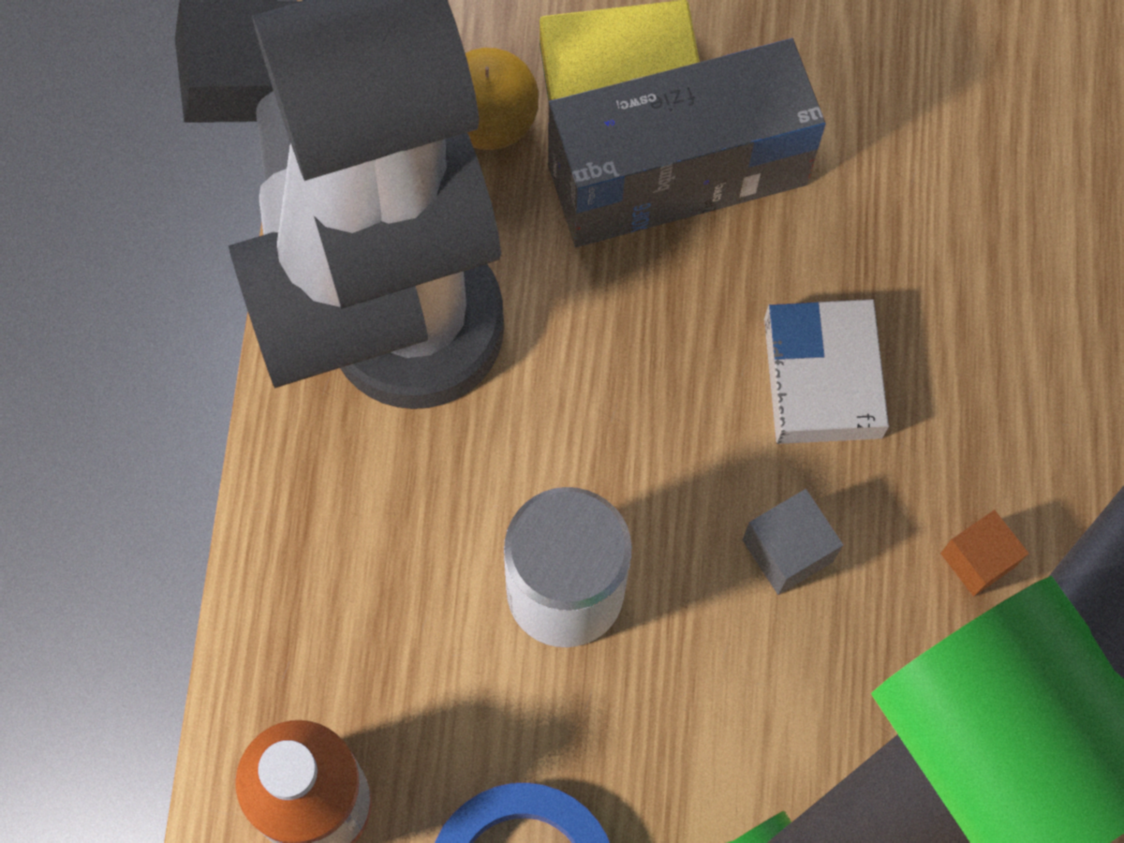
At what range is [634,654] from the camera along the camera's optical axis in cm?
118.6

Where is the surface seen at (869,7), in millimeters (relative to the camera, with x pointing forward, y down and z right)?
(1338, -293, 217)

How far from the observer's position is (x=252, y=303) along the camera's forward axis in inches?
42.32

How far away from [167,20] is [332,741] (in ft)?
4.35

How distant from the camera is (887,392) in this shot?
1.24 meters

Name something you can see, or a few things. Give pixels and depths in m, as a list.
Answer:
- cube [791,541]: 1.167 m
- bottle [303,785]: 1.015 m

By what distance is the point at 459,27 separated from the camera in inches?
52.30

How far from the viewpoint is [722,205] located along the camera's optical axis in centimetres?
128.1

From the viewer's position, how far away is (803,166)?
125.9 centimetres

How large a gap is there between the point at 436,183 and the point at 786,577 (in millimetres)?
330

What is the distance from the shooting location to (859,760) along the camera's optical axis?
1.17 meters

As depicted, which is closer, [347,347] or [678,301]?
[347,347]

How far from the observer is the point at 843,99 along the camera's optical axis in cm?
131.4

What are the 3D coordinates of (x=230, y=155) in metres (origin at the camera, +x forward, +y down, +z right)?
(2.121, -0.299, -0.371)

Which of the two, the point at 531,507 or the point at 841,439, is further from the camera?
the point at 841,439

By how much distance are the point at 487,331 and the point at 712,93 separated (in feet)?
0.69

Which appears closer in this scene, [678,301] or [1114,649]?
[1114,649]

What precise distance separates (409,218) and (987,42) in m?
0.51
